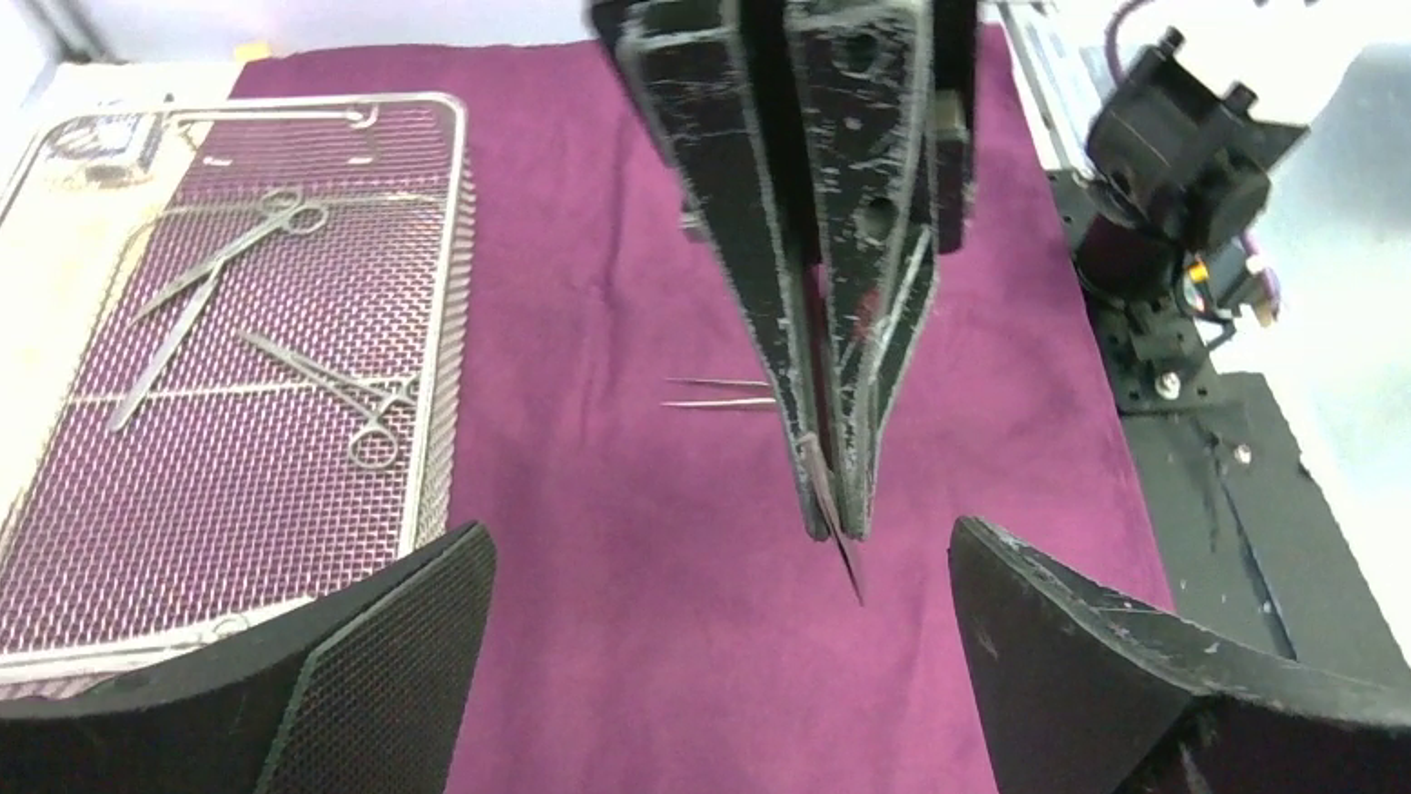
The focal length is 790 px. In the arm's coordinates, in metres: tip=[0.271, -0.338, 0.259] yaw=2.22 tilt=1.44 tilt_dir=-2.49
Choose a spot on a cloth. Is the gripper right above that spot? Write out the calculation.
Cloth: pixel (721, 718)
Spot straight below the gripper: (742, 766)
Gap right in the picture ≈ -0.009 m
Gap up in the picture ≈ 0.021 m
Picture right, in the arm's axes = (cos(yaw), sin(yaw)) = (cos(2.22), sin(2.22)) = (-0.605, 0.797)
Picture up, in the arm's axes = (-sin(yaw), cos(yaw)) = (-0.797, -0.605)
Move = gap right · picture right + gap up · picture up = -0.009 · (-0.605, 0.797) + 0.021 · (-0.797, -0.605) = (-0.011, -0.020) m
Goal = tip + move = (0.271, -0.338) + (-0.011, -0.020) = (0.260, -0.358) m
Distance to move = √((-0.011)² + (-0.020)²) = 0.023 m
Lined up (within 0.02 m)? 0.023 ≥ 0.02, so no
